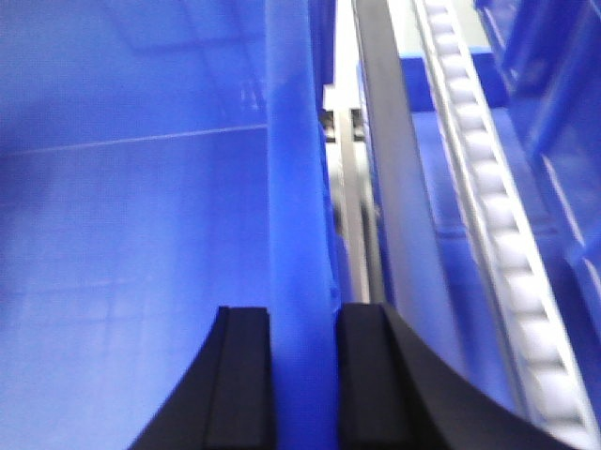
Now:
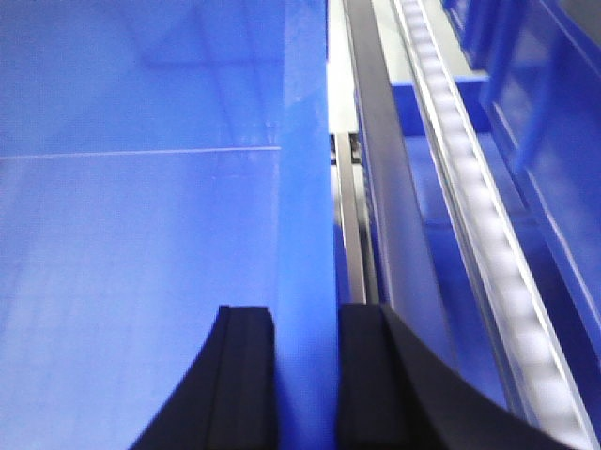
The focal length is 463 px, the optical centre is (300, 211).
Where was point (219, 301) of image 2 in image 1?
hidden
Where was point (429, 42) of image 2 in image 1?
[442, 10]
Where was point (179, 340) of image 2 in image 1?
hidden
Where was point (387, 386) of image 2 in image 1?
on the gripper
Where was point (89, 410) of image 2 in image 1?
out of view
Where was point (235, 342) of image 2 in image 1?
on the gripper
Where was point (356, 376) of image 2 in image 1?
on the gripper
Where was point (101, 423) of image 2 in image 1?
out of view
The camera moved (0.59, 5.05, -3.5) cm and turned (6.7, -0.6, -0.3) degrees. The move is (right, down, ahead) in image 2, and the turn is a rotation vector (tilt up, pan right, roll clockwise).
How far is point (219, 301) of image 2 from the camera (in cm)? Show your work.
Same point in image 1: hidden, so can't triangulate
Depth by eye ≈ 29.3 cm
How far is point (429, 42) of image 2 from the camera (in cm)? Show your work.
Same point in image 1: (442, 10)
Lens distortion: small
Without the rotation = (442, 10) rotated by (-6.7, 0.6, 0.3) degrees = (442, 72)
Parallax in y = 72 - 42 = 30 px
Pixels from centre = 72 - 211 = -139 px
Depth = (focal length * move down - pixels from centre * move ahead) / parallax = (463 * 5.05 - (-139) * (-3.5)) / 30 = (2338.15 - 486.5) / 30 = 1851.65 / 30 = 61.7 cm
